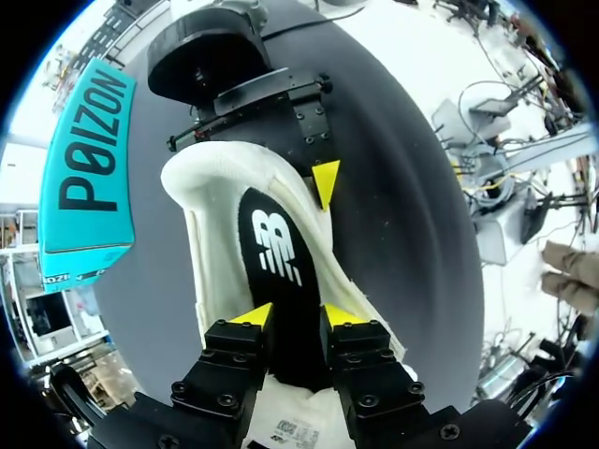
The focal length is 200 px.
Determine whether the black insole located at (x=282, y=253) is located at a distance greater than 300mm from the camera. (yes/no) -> no
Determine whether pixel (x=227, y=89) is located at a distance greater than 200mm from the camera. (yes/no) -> no
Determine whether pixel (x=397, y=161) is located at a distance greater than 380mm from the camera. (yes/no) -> no
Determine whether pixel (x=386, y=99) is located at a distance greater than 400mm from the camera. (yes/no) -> no
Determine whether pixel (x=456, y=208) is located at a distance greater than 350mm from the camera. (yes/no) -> no
